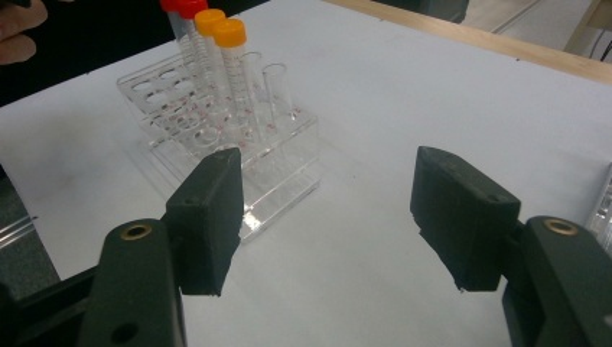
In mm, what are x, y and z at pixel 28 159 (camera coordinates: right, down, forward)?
(-271, -13, 305)

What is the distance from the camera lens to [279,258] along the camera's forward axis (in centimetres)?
22.1

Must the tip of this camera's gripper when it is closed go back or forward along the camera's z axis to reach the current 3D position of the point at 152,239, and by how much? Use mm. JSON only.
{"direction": "back", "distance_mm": 46}

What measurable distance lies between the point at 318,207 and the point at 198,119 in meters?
0.11

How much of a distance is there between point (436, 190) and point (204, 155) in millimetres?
148

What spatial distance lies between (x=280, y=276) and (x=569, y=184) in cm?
24.1

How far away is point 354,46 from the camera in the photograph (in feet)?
1.39

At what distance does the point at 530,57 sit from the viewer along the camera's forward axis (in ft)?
1.39

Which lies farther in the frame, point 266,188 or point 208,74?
point 208,74

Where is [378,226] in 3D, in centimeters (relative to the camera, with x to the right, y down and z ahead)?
(5.5, 4.0, 23.4)

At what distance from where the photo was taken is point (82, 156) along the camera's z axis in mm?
302

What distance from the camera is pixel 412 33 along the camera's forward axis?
445mm

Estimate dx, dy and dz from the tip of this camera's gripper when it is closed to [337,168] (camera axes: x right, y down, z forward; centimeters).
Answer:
(1.9, -1.1, 16.4)

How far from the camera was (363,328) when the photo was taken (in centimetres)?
18.7

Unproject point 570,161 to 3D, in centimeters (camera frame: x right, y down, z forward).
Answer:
(22.8, -1.0, 26.8)

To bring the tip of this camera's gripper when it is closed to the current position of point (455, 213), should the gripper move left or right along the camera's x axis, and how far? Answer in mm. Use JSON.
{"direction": "right", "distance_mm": 30}

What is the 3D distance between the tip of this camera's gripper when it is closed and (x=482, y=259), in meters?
0.05

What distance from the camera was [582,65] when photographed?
15.97 inches

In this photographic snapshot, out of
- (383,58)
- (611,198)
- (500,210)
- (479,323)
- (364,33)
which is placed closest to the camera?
(500,210)

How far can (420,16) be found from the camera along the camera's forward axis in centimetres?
52.7

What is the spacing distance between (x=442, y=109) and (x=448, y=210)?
27.4 cm

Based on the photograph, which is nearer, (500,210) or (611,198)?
(500,210)

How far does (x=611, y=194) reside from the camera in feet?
0.73

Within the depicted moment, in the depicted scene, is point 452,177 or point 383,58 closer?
point 452,177

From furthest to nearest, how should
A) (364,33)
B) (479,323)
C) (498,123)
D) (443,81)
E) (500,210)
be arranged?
(364,33)
(443,81)
(498,123)
(479,323)
(500,210)

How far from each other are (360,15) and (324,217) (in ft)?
1.28

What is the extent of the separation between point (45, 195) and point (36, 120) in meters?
0.13
